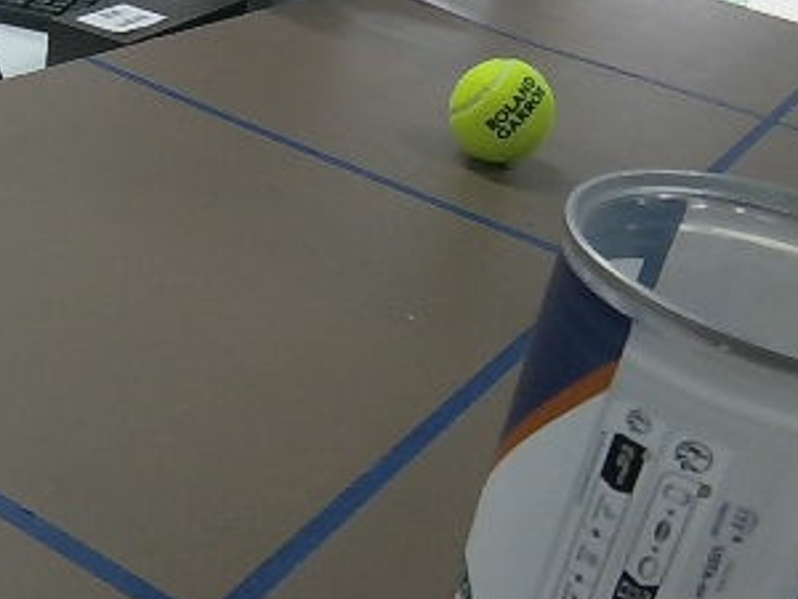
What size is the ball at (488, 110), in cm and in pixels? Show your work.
Actual span ≈ 6.6 cm
Endpoints: (450, 110), (554, 110)
Span in the image = 554 - 450 = 104 px
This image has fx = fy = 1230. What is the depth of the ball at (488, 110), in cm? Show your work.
Distance = focal length * actual span / span in the image = 1230 * 6.6 / 104 = 78.1 cm
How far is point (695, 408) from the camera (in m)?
0.196
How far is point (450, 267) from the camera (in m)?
0.679
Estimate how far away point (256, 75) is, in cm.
90.7
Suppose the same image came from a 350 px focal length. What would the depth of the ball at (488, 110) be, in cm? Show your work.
Distance = focal length * actual span / span in the image = 350 * 6.6 / 104 = 22.2 cm
